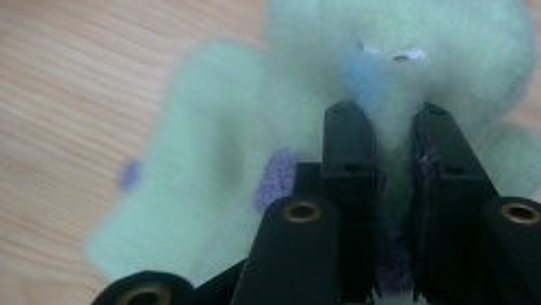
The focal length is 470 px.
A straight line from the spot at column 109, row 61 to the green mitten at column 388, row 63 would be 194mm long.
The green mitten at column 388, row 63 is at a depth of 84mm.
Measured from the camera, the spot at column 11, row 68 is 253mm away.
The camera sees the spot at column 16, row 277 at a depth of 208mm.
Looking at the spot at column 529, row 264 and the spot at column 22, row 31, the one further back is the spot at column 22, row 31.
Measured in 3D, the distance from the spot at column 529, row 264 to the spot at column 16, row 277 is 205mm.
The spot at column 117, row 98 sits 237mm from the camera.
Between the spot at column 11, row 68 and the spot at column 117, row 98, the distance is 61mm.
